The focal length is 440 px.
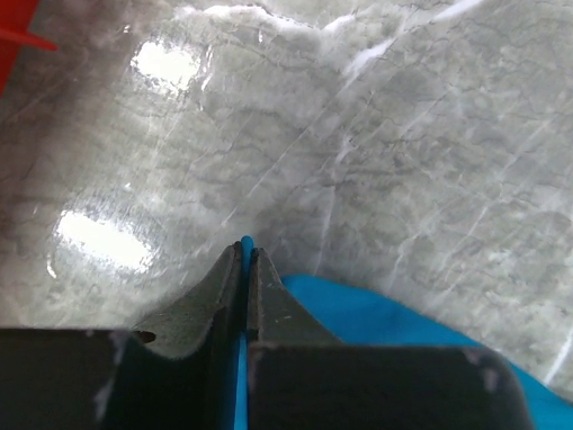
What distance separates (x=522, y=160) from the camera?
6.97 inches

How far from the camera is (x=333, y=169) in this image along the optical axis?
0.551 ft

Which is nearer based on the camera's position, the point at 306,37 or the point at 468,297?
the point at 306,37

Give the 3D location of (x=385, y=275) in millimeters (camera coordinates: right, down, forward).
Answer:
(40, 24, 182)

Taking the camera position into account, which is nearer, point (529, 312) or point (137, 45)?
point (137, 45)

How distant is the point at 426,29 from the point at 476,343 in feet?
0.431

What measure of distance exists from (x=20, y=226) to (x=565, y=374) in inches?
9.46

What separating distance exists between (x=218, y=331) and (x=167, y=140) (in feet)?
0.313

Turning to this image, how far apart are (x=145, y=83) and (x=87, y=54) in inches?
0.85

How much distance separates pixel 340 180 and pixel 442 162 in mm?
41

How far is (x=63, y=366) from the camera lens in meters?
0.032

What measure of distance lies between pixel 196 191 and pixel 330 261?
59 millimetres

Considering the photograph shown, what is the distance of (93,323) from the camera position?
0.171 m

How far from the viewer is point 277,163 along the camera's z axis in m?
0.165

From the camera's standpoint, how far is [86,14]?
0.470 ft

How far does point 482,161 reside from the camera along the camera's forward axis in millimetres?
175

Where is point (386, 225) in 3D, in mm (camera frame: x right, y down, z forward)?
(39, 4, 176)

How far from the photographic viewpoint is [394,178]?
172 mm

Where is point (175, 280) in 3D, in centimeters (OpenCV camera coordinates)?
(-4.4, 2.6, 17.1)

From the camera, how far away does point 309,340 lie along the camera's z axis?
0.077 m

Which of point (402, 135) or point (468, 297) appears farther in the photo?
point (468, 297)
